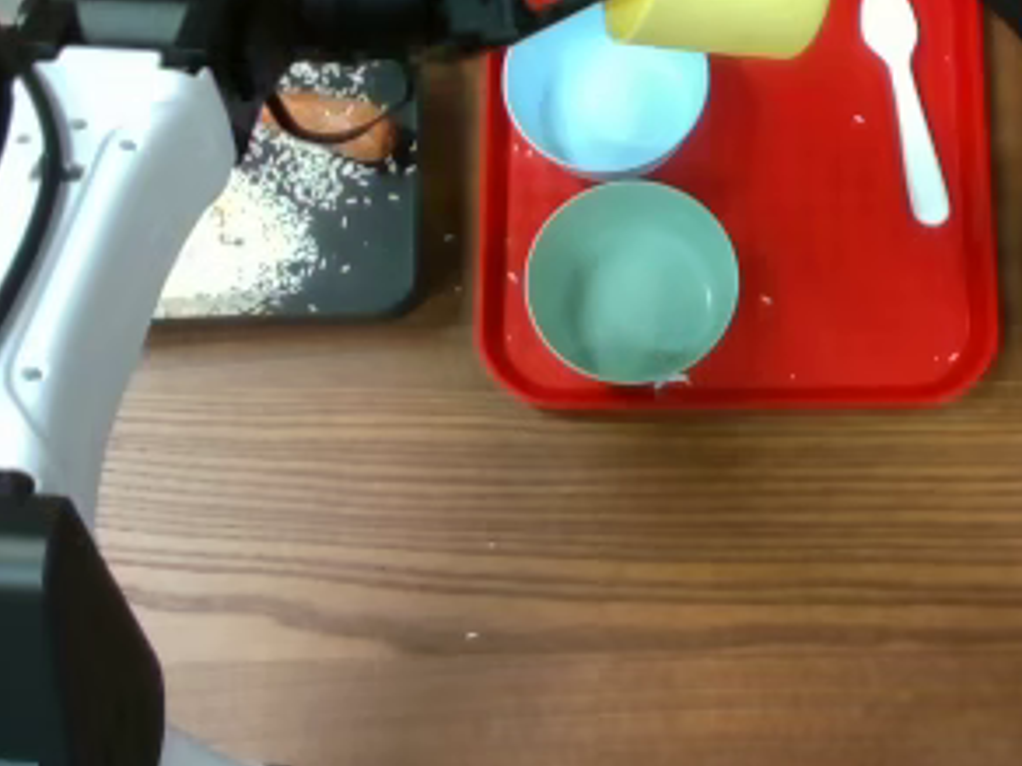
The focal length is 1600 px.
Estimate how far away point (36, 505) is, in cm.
42.1
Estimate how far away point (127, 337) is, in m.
0.50
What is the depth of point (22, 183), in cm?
50.4
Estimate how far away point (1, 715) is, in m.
0.43
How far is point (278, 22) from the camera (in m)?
0.60
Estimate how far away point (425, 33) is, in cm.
67.3
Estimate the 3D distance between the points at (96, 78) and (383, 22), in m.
0.15
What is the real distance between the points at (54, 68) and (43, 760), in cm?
22.9
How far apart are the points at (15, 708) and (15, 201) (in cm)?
15.9
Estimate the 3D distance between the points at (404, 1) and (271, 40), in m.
0.08
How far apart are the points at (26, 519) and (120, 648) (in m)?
0.06
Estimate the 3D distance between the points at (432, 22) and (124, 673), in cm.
30.6
